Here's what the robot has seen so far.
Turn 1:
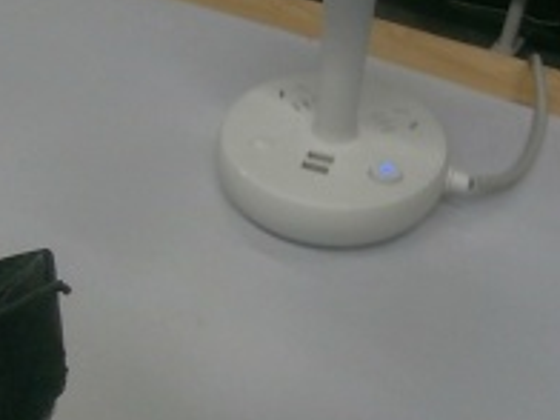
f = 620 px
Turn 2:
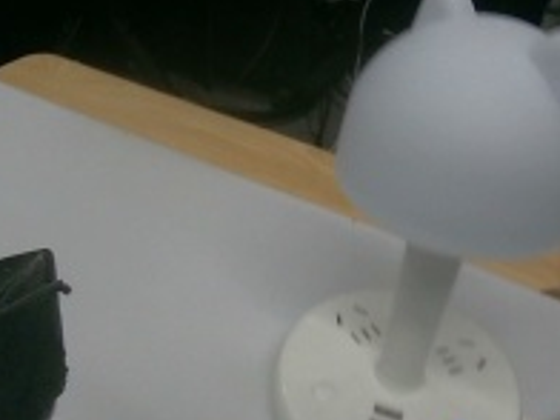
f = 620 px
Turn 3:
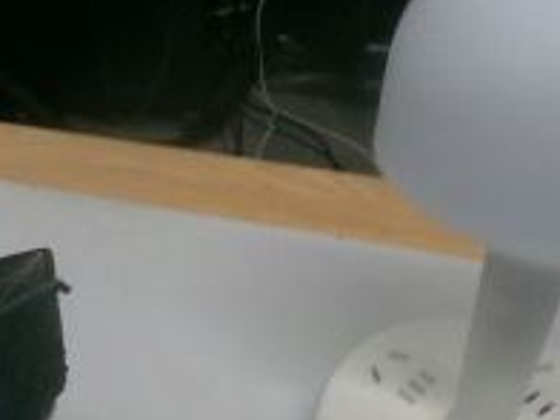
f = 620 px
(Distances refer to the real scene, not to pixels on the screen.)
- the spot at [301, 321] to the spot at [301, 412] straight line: 0.053 m
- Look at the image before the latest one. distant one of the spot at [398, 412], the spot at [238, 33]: the spot at [238, 33]
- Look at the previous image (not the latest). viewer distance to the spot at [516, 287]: 0.388 m
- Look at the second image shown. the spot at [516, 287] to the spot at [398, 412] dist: 0.155 m
